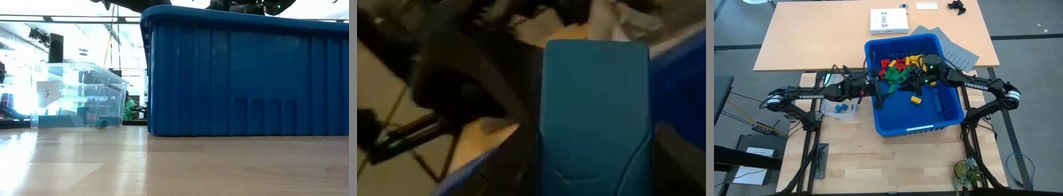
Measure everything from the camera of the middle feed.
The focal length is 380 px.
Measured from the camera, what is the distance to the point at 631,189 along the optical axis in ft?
0.30

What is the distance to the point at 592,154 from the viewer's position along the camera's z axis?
0.09 m

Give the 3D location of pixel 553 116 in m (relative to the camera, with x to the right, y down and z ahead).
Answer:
(0.006, 0.005, 0.095)

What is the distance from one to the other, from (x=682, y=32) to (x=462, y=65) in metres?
0.47

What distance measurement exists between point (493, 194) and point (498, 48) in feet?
0.34

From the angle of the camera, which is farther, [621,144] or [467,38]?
[467,38]

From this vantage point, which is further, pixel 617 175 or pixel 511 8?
pixel 511 8

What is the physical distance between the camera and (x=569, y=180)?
92mm

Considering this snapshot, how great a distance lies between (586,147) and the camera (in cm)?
9.3

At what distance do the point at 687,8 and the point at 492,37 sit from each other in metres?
0.50

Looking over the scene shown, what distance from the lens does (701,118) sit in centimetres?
25.6

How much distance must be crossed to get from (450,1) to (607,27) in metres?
0.41

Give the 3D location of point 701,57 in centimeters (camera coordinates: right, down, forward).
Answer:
(11.0, -2.6, 23.3)

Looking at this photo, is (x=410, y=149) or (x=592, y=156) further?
(x=410, y=149)

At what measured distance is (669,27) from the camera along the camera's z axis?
570 millimetres

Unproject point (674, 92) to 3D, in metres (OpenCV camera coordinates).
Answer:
(0.097, -0.004, 0.247)

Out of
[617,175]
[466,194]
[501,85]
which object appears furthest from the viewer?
[501,85]

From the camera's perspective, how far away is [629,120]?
9.4 cm

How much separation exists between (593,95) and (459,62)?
0.08 m

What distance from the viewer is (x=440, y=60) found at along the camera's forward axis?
175 millimetres

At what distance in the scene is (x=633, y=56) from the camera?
97 mm

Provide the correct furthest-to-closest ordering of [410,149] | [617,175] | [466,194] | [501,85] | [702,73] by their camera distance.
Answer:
[410,149]
[702,73]
[501,85]
[617,175]
[466,194]
